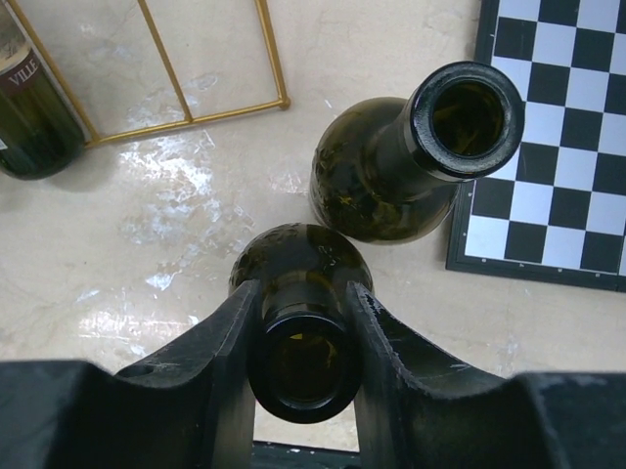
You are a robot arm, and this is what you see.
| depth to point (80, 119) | 388 mm. |
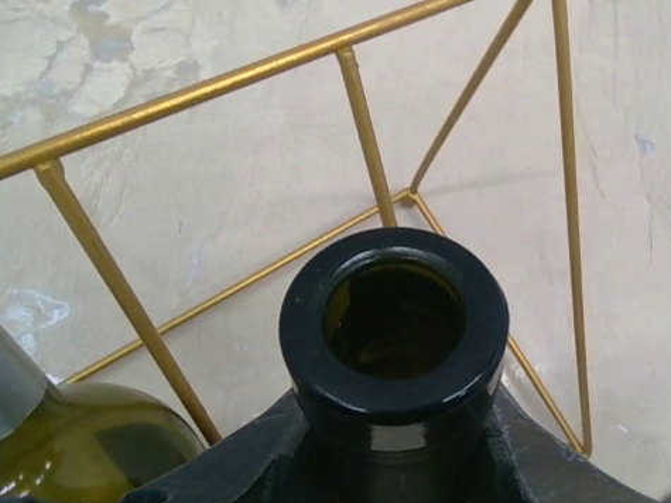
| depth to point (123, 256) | 364 mm. |
